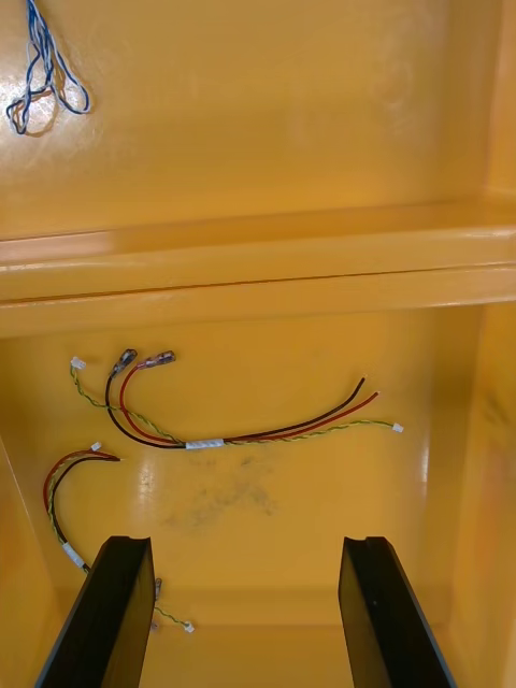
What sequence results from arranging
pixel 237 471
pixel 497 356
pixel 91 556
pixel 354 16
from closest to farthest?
pixel 354 16
pixel 497 356
pixel 237 471
pixel 91 556

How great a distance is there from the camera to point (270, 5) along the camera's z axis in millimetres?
186

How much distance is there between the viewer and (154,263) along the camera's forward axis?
167 mm

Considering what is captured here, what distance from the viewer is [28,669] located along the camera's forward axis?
293 mm

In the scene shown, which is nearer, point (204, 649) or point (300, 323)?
point (300, 323)

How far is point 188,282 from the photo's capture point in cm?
16.8

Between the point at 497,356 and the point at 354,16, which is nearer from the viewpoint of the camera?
the point at 354,16

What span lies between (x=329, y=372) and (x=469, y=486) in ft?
0.39

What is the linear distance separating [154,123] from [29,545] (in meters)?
0.29

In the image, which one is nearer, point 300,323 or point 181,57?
point 181,57

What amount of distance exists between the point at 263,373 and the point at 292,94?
145 millimetres

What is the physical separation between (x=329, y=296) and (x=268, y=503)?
0.17m

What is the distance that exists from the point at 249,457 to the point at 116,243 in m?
0.15

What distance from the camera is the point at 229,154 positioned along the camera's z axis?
20.9 cm

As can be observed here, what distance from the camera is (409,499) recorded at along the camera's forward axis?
0.28m

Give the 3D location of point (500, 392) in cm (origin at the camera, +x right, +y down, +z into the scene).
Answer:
(13.3, 2.6, 22.3)

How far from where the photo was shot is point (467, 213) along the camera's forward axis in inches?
7.45

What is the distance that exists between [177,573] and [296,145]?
0.29 metres

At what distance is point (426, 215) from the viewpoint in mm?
193

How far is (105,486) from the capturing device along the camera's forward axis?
28.5 centimetres

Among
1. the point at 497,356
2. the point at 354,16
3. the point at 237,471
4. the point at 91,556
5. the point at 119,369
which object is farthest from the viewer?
the point at 91,556

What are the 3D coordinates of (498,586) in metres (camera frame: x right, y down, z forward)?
(0.141, 0.137, 0.237)

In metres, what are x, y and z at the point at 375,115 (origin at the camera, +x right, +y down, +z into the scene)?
(0.060, -0.108, 0.200)
